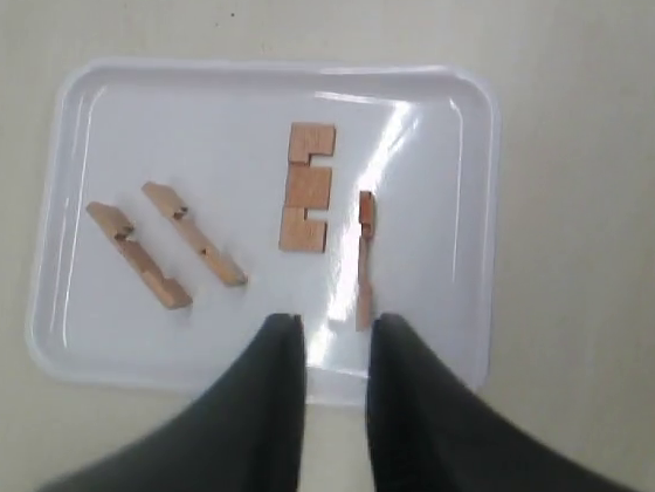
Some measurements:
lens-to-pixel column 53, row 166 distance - 0.355 m
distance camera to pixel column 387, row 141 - 0.322 m
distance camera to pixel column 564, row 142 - 0.305 m
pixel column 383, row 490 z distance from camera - 0.096 m
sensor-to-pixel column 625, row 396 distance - 0.293 m
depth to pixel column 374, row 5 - 0.329 m
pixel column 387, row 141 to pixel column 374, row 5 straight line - 0.080 m
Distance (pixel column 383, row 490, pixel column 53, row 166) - 0.324 m
